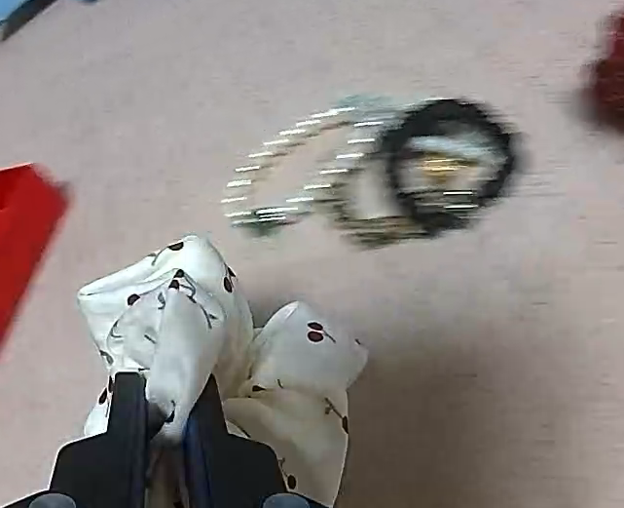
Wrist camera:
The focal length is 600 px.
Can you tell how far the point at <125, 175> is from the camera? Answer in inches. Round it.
13 in
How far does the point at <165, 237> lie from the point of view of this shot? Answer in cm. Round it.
28 cm
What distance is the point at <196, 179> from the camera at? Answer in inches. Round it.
12 in
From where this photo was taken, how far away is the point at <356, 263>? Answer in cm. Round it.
23 cm
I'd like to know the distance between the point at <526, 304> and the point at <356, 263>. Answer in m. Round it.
0.07 m
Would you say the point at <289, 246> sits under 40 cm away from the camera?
Yep
